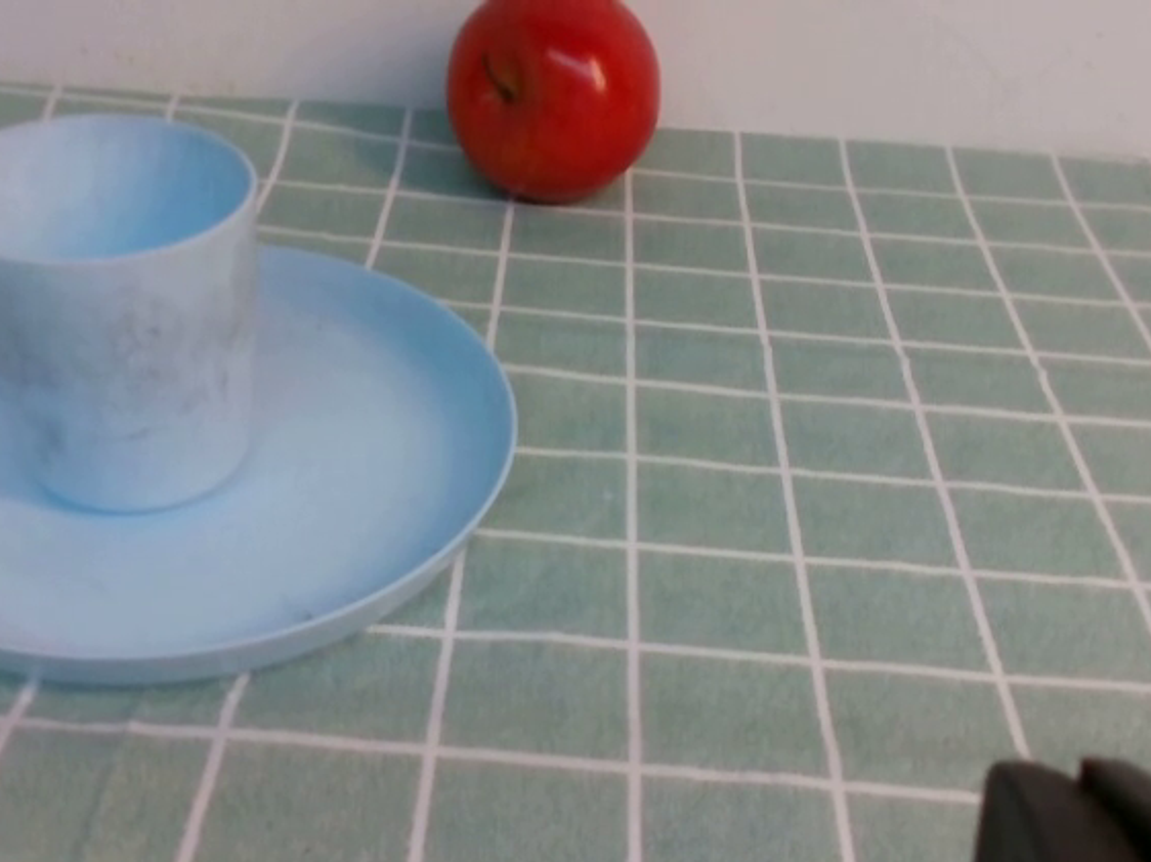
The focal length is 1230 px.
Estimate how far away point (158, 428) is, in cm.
33.2
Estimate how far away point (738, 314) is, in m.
0.46
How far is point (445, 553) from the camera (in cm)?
33.7
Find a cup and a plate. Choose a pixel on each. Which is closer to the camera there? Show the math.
Cup: at (119, 308), depth ≈ 29.4 cm
Plate: at (357, 471), depth ≈ 37.4 cm
Depths: 29.4 < 37.4
Answer: cup
